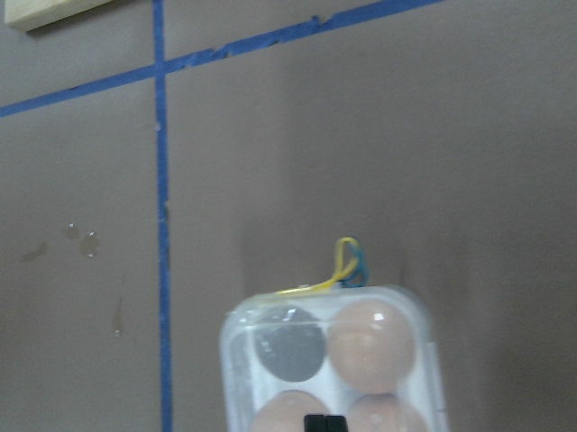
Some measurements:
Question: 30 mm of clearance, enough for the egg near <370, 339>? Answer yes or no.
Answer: No

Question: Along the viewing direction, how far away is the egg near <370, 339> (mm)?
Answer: 188

